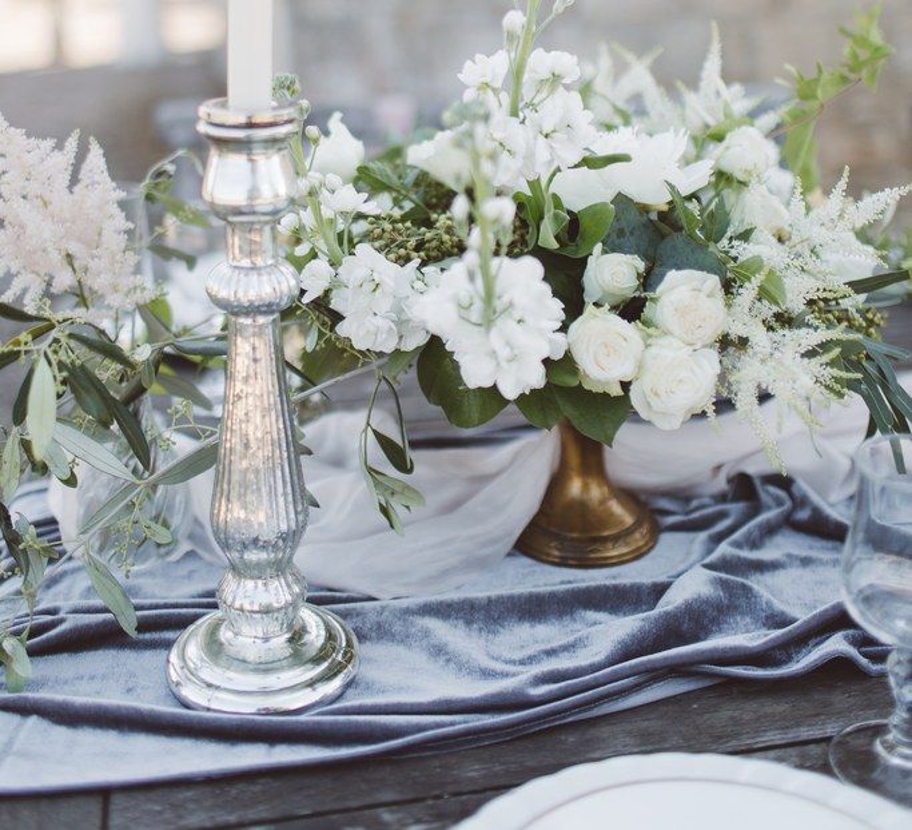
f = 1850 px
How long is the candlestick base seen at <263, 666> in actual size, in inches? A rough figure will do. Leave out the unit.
4
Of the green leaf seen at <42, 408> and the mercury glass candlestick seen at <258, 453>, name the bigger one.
mercury glass candlestick
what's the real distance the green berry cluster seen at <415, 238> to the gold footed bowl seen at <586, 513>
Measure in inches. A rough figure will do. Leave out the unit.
8
